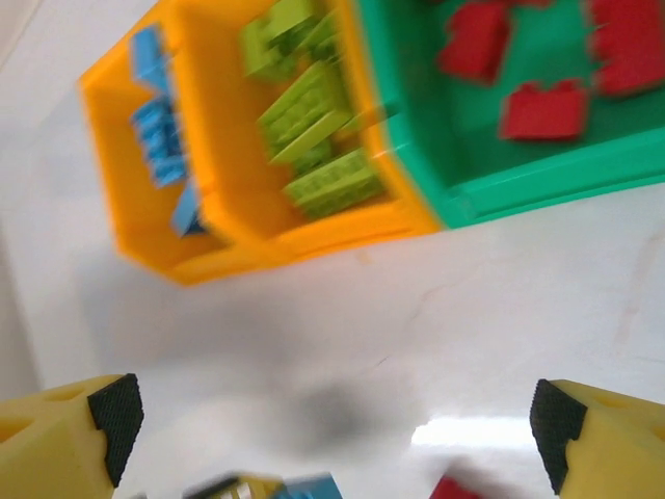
From the lens, the green bin located at (499,182) is about 7.2in away.
Between the surface at (549,419) and the surface at (237,355), the greater distance from the camera belongs to the surface at (237,355).
The range from the camera to the surface at (236,311) is 14.5in.
Looking through the camera, the surface at (124,402) is about 3.5in away.
The real-world distance between the surface at (236,311) and the green bin located at (499,182) is approximately 10.2in.
Looking at the surface at (462,456) and the surface at (290,383), the one further back is the surface at (290,383).
